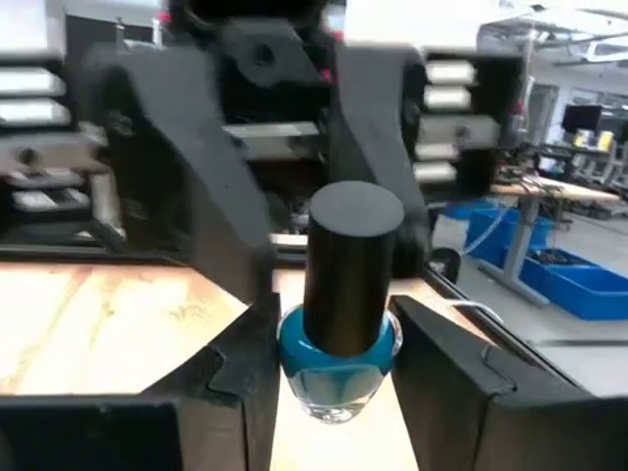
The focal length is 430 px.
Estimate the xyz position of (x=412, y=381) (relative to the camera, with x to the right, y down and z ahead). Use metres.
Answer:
(0.019, 0.029, 0.085)

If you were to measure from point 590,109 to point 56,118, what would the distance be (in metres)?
6.036

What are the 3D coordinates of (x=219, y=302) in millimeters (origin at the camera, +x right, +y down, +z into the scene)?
(-129, 91, 566)

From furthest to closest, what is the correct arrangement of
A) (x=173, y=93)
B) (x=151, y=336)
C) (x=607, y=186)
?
(x=607, y=186) → (x=151, y=336) → (x=173, y=93)

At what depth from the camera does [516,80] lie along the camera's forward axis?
6.18 inches

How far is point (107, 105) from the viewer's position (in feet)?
0.348

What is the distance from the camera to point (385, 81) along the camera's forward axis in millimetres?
119

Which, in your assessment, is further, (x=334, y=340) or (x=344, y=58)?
(x=344, y=58)

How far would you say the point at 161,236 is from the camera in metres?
0.121

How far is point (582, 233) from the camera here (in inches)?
193.36

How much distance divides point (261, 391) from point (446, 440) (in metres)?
0.032

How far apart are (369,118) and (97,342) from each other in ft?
1.439

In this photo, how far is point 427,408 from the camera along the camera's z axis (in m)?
0.078

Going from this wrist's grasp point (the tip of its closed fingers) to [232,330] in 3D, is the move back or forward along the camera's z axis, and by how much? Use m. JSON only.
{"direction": "back", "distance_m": 0.029}

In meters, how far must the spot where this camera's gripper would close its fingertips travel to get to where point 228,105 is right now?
0.074

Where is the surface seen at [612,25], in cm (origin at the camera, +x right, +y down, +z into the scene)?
(335.7, -236.7, 492.6)

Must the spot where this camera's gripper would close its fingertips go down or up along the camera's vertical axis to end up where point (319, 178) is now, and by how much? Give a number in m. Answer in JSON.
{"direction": "up", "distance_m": 0.039}

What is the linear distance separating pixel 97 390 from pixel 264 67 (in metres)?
0.356

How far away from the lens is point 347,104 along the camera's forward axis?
0.368 ft

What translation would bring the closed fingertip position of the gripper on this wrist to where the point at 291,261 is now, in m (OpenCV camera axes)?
(-0.044, 0.024, 0.604)

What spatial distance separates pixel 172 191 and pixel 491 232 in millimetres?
3522

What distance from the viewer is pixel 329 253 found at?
7.0 centimetres

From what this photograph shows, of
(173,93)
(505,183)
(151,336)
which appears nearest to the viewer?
(173,93)

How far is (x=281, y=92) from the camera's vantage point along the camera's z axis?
0.139 meters

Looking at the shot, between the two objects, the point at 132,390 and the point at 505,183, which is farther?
the point at 505,183

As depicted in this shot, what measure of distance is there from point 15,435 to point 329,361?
0.191 ft

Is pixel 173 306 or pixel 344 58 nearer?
pixel 344 58
